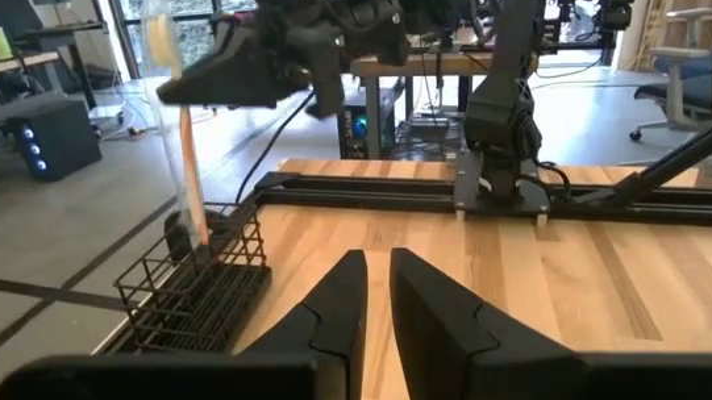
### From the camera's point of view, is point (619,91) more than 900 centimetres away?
nope

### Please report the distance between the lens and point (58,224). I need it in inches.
97.5 inches

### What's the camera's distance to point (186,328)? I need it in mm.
415 millimetres

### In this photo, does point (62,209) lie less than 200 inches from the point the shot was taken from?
yep

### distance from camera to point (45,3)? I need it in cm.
343.0 centimetres

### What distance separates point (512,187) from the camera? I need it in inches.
23.2 inches

